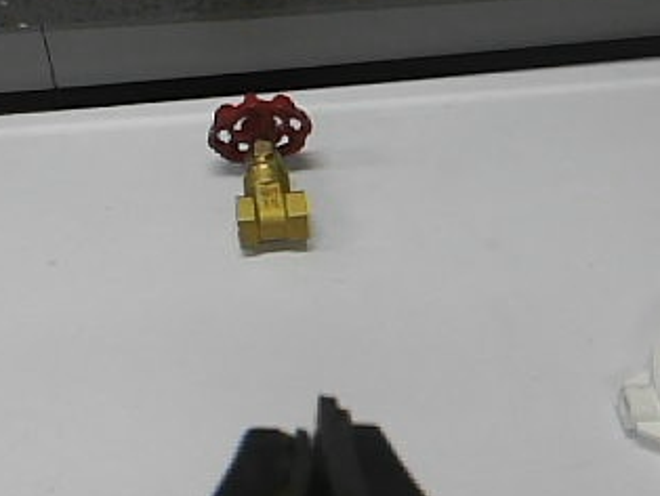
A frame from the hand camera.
### Estimate how far from the lens the point at [331, 15] is.
56.2 centimeters

### How far is the point at [135, 89] from me, looking through this camera?
58.1 centimeters

### Does the camera see the point at [537, 76] from a shorter distance than the point at [32, 415]?
Nope

### The point at [1, 120] from the point at [135, 89], distance?
7.5 centimeters

### Give the depth of the point at [381, 114] relative to the camera.
56.9 centimeters

